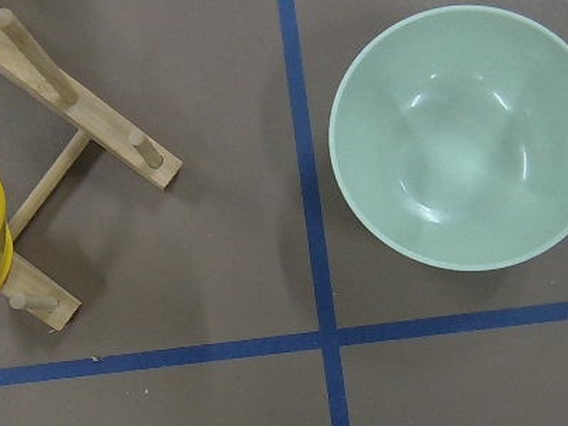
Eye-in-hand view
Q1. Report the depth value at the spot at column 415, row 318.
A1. 37.0 centimetres.

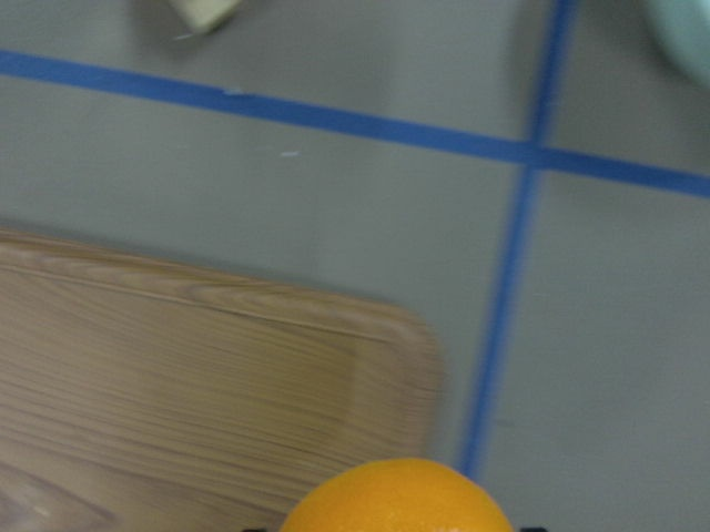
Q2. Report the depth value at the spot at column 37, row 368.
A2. 20.5 centimetres.

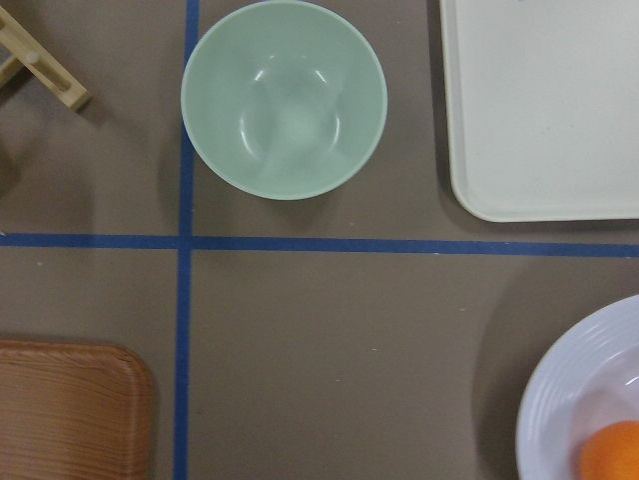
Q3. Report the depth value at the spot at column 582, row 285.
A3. 35.2 centimetres.

